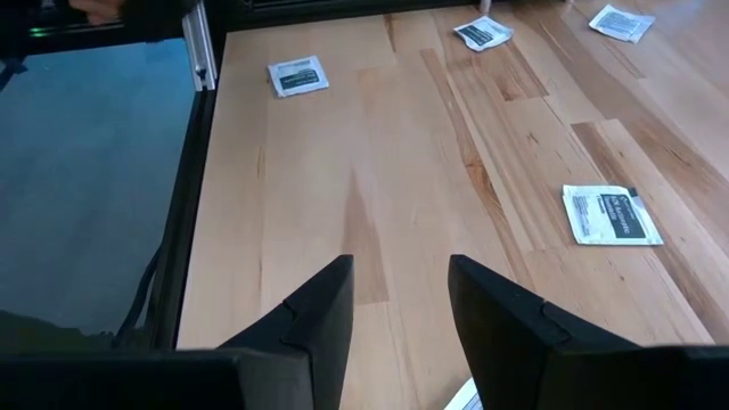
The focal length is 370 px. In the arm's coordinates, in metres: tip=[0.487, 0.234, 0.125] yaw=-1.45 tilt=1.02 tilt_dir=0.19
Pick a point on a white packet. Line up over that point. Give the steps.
White packet: at (608, 216)
Where the gripper would land: (415, 373)
Error right in the picture ≈ 0.143 m
Error up in the picture ≈ 0.101 m
Picture right, in the arm's axes = (cos(yaw), sin(yaw)) = (cos(-1.45), sin(-1.45)) = (0.121, -0.993)
Picture up, in the arm's axes = (-sin(yaw), cos(yaw)) = (0.993, 0.121)
Move = error right · picture right + error up · picture up = 0.143 · (0.121, -0.993) + 0.101 · (0.993, 0.121) = (0.118, -0.130) m
Goal = tip + move = (0.487, 0.234) + (0.118, -0.130) = (0.605, 0.104) m
Distance to move = √(0.118² + (-0.130)²) = 0.176 m
Lined up before the move (within 0.02 m)? 0.176 ≥ 0.02, so no
